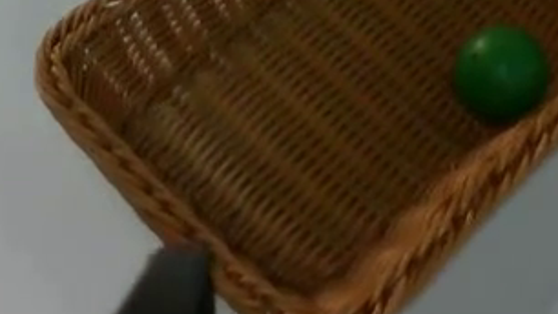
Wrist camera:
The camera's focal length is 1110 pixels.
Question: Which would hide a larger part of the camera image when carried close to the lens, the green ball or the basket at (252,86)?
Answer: the basket

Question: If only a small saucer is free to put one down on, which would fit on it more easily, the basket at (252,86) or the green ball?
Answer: the green ball

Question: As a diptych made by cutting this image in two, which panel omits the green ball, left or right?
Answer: left

